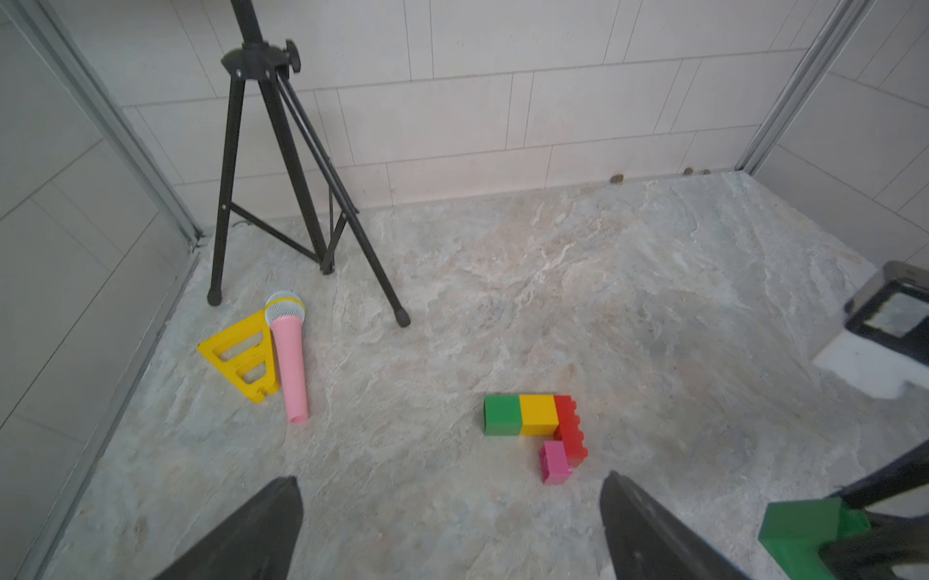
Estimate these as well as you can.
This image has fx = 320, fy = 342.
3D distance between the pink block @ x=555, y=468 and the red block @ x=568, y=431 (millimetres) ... 38
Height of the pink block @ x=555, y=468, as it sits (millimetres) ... 28
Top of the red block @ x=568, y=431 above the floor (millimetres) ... 28
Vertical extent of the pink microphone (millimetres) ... 46
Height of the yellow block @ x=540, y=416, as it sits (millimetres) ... 28
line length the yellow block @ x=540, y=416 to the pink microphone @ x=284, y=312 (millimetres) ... 341
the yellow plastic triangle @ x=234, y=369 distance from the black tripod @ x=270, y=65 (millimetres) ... 325
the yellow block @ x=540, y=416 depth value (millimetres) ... 341
